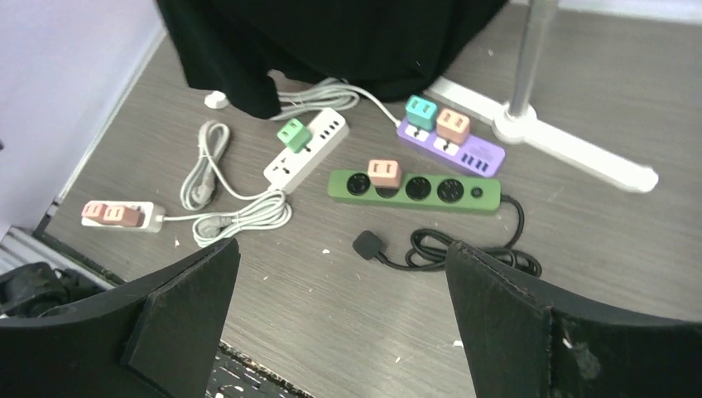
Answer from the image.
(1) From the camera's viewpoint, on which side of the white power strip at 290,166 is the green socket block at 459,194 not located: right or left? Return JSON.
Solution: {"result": "left"}
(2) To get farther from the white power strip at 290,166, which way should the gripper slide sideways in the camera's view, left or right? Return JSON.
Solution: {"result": "right"}
